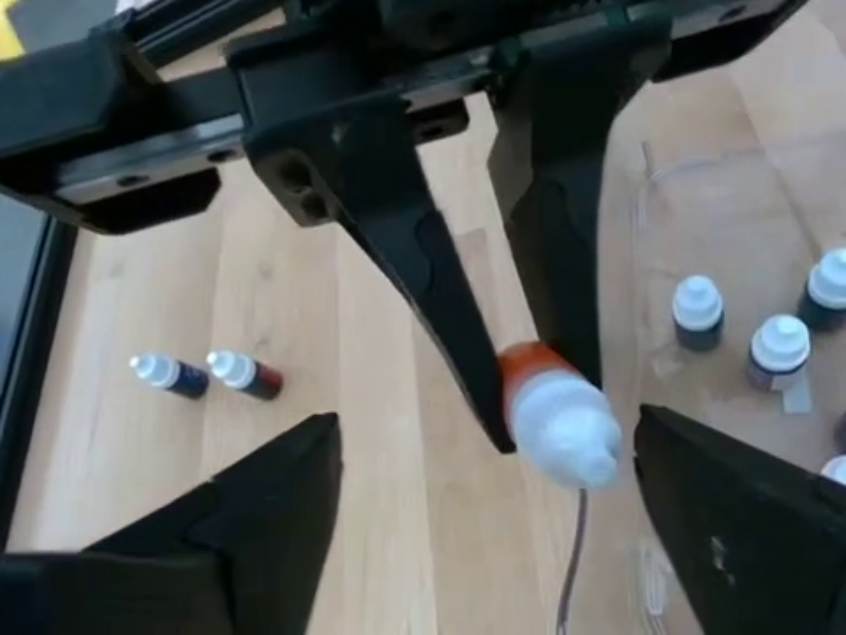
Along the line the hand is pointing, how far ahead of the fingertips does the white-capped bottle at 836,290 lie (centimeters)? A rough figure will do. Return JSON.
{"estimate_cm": 9}
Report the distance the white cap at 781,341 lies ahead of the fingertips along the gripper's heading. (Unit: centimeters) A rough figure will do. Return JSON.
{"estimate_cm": 8}
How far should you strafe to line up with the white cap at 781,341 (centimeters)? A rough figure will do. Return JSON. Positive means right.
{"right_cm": 11}
